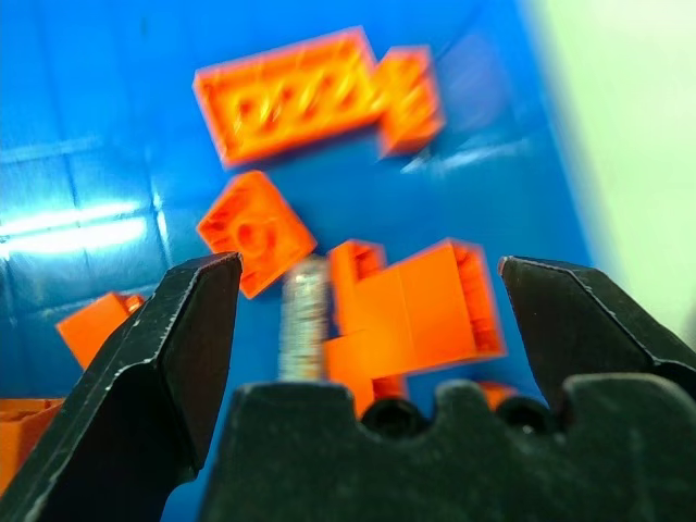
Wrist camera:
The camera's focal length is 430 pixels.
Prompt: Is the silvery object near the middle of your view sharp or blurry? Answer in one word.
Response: Blurry

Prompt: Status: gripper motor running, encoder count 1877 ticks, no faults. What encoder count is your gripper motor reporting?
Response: 1877 ticks

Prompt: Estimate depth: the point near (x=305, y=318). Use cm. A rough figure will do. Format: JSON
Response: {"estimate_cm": 15}

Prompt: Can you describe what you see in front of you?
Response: Several orange toy building bricks and a blurry silvery object lie on a shiny blue surface, with the dark jaws of your gripper in the foreground.

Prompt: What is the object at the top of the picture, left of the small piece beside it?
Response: An orange toy building brick

